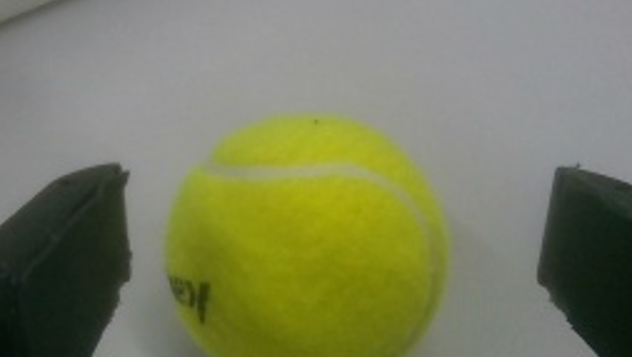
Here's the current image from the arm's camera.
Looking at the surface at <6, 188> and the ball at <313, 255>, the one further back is the surface at <6, 188>.
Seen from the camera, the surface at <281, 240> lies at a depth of 10.5 cm.
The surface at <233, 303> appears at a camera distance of 10.7 cm.
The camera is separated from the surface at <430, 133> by 20.7 cm.
